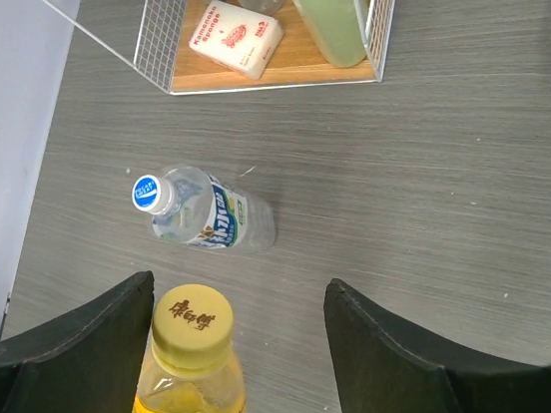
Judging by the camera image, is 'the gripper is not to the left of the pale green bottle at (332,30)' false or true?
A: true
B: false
B: false

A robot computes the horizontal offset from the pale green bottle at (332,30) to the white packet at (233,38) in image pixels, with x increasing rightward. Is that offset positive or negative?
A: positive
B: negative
B: negative

